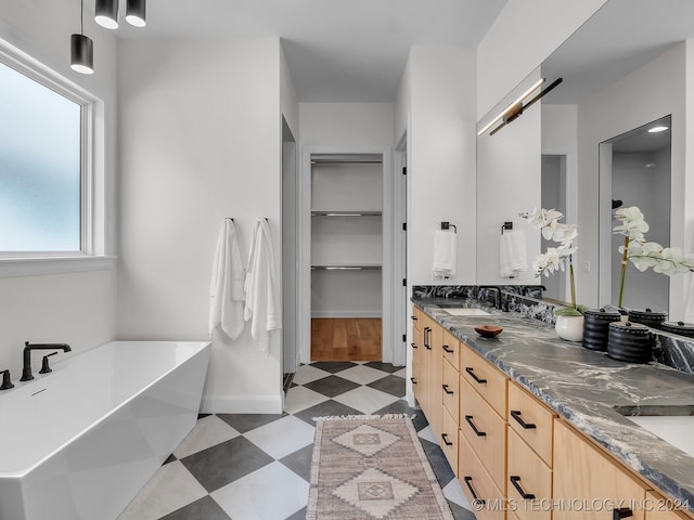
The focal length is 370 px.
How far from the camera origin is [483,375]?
1371 mm

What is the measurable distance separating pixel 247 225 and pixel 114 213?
951mm

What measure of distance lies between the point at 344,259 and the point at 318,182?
117 centimetres

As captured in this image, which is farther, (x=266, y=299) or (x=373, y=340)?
(x=373, y=340)

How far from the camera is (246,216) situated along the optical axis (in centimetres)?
263

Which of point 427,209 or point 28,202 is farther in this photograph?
point 427,209

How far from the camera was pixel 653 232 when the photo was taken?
119 cm

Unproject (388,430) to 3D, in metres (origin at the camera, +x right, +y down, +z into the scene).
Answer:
(0.27, 1.10, 2.36)

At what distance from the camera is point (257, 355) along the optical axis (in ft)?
8.68

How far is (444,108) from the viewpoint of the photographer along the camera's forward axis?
8.81 feet

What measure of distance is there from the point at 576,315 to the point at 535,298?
24.0 inches

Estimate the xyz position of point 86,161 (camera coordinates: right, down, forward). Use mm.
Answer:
(-1771, -666, 2482)

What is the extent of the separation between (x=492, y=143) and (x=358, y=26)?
1.20 meters

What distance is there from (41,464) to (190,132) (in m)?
2.17

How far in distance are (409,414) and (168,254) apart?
6.82ft

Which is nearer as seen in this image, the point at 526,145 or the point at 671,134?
the point at 671,134

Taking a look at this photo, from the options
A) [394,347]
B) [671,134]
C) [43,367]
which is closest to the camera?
[671,134]

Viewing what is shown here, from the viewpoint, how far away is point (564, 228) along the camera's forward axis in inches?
62.7

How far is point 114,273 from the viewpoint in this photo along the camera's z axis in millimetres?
2633

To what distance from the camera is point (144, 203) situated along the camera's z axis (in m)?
2.64

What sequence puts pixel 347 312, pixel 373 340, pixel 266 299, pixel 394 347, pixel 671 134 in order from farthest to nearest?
1. pixel 347 312
2. pixel 373 340
3. pixel 394 347
4. pixel 266 299
5. pixel 671 134

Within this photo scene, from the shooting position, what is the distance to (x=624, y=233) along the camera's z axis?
4.30ft

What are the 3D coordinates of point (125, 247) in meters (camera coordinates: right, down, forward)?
(-1.61, -0.09, 2.65)
